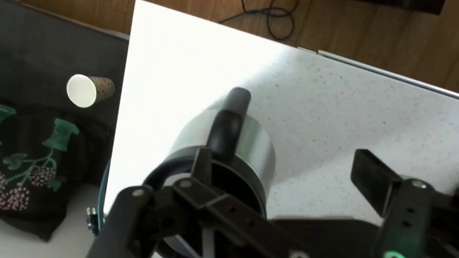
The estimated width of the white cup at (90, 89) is 0.085 m.
